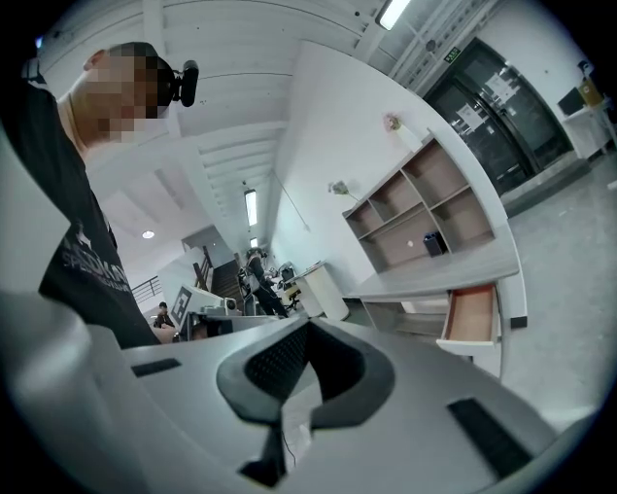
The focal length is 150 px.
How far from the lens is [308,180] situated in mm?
1416

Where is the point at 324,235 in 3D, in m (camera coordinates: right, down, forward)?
(0.174, -0.125, 1.627)

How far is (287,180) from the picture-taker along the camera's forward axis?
1.80 m

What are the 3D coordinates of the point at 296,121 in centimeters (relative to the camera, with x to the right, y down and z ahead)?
(-10.8, -118.6, 113.1)

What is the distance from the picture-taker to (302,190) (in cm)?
158.5

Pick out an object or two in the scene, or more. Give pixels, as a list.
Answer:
- drawer (470, 318)

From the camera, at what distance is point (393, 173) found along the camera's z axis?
60.0cm

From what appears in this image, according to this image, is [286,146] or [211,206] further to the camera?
[211,206]

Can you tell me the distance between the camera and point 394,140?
0.60 m

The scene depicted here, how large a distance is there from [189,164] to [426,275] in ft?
6.57

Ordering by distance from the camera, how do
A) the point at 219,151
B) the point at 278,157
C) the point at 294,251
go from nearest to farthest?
the point at 219,151
the point at 278,157
the point at 294,251

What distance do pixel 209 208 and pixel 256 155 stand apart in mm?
979

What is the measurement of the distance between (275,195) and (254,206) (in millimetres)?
429

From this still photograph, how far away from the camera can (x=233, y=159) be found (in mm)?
1501

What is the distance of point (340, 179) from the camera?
3.472 feet

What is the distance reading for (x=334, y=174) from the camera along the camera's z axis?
1086mm

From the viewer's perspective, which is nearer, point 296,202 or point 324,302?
point 324,302

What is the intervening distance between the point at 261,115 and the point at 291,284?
2.12 meters
